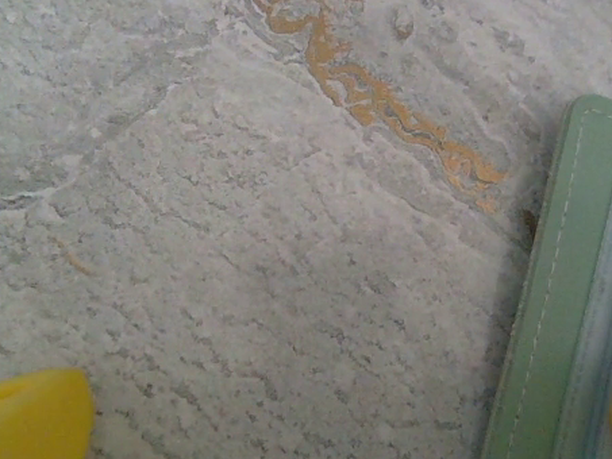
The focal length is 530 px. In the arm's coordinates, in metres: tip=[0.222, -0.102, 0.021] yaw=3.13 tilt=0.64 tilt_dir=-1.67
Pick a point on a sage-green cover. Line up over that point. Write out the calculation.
Sage-green cover: at (599, 124)
Spot straight below the gripper: (347, 391)
Error right in the image ≈ 0.049 m
Error up in the image ≈ 0.052 m
Image right, in the arm's axes = (cos(yaw), sin(yaw)) = (cos(3.13), sin(3.13)) = (-1.000, 0.012)
Image up, in the arm's axes = (-sin(yaw), cos(yaw)) = (-0.012, -1.000)
Move = error right × image right + error up × image up = 0.049 × (-1.000, 0.012) + 0.052 × (-0.012, -1.000) = (-0.050, -0.051) m
Goal = tip + move = (0.222, -0.102) + (-0.050, -0.051) = (0.172, -0.153) m
Length of the move = √((-0.050)² + (-0.051)²) = 0.071 m
Lined up already (within 0.02 m)? 0.071 ≥ 0.02, so no
